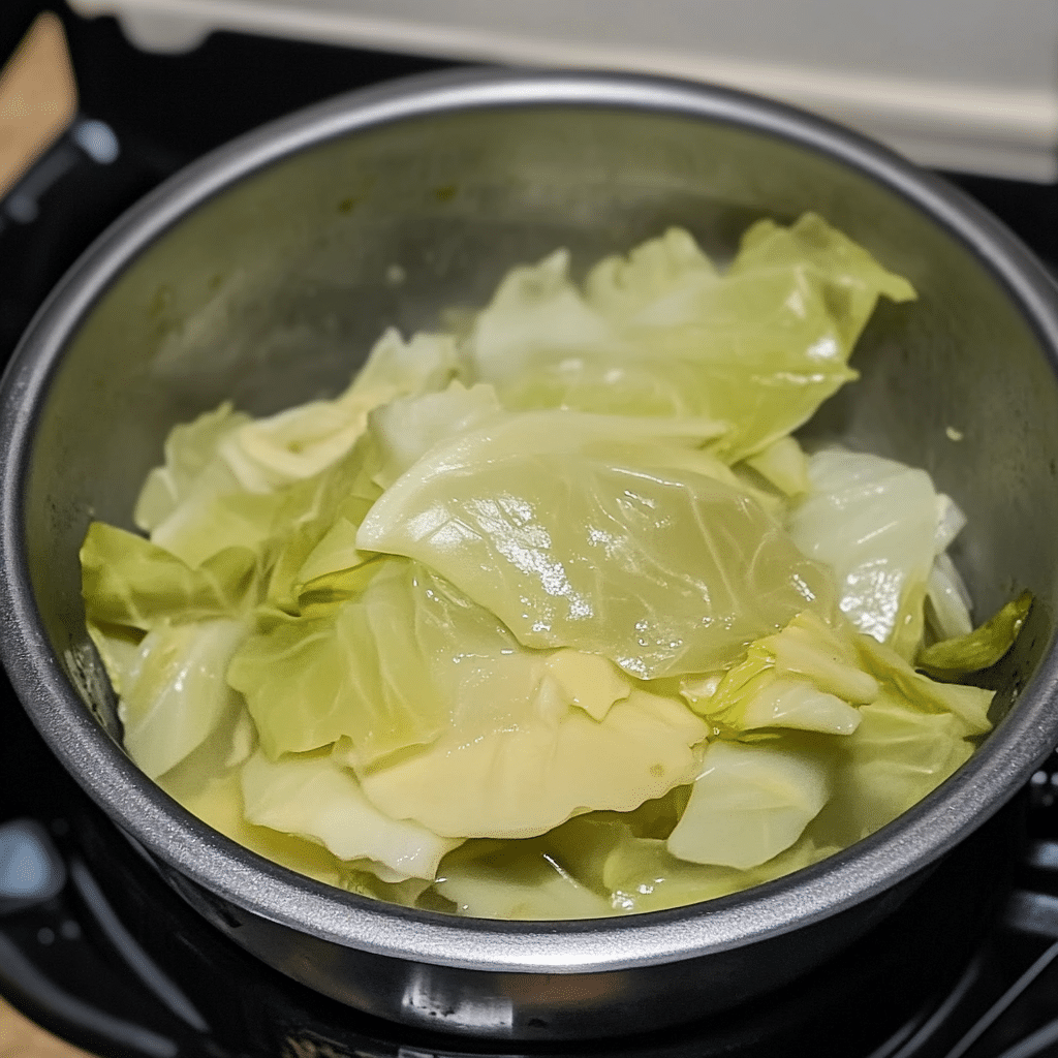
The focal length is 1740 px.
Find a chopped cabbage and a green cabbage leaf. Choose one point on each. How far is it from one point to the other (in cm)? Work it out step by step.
Chopped cabbage: at (558, 596), depth ≈ 32.2 cm
Green cabbage leaf: at (602, 538), depth ≈ 32.7 cm
Gap across the image ≈ 1.3 cm
Depth gap = 32.7 - 32.2 = 0.5 cm
Distance = sqrt(gap across the image^2 + depth gap^2) = sqrt(1.3^2 + 0.5^2) = 1.4 cm
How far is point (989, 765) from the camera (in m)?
0.293
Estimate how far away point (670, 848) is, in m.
0.309
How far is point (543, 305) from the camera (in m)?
0.411
